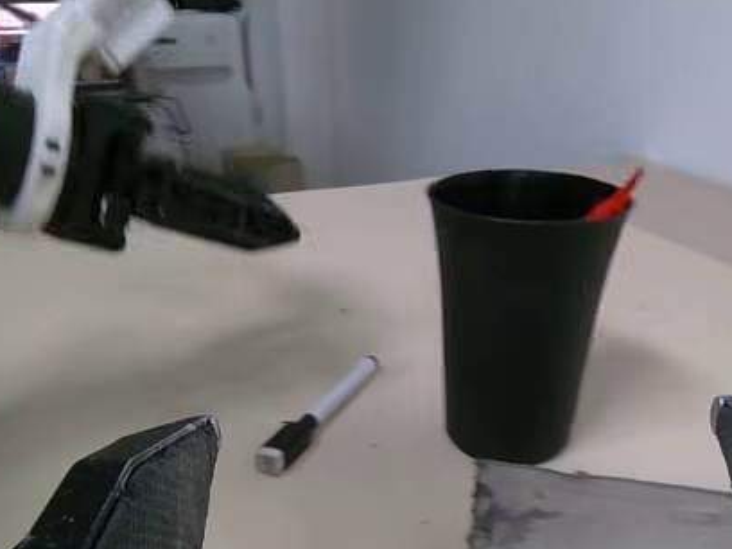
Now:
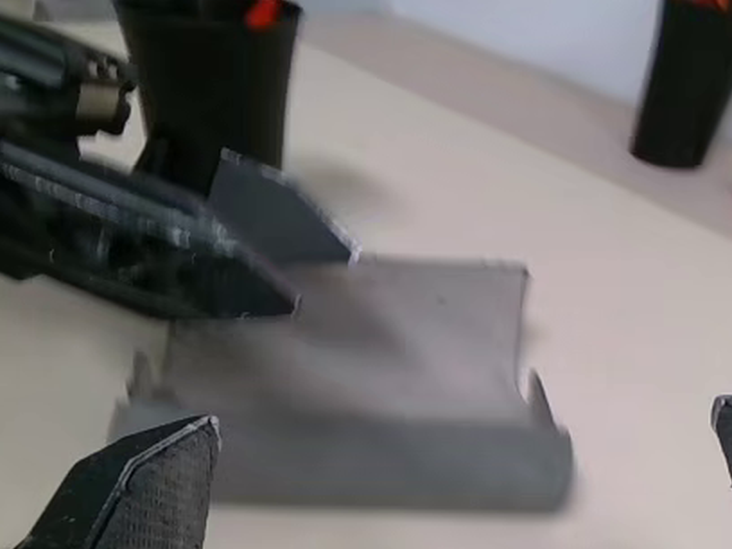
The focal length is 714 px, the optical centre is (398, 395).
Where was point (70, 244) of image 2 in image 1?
moved
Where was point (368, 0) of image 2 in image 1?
[617, 143]
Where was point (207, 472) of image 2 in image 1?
on the gripper
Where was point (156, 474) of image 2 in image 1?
on the gripper
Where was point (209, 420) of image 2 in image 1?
on the gripper
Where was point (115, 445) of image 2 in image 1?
on the gripper
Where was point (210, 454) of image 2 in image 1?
on the gripper
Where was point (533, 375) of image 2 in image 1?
out of view
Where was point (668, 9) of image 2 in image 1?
out of view
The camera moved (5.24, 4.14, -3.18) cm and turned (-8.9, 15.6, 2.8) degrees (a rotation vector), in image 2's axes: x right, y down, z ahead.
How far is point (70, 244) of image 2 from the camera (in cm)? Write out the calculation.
In image 1: it moved, so can't triangulate
Depth by eye ≈ 16.4 cm
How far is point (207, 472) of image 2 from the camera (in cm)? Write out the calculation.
In image 1: it moves with the camera, so can't triangulate
Depth by eye ≈ 9.8 cm
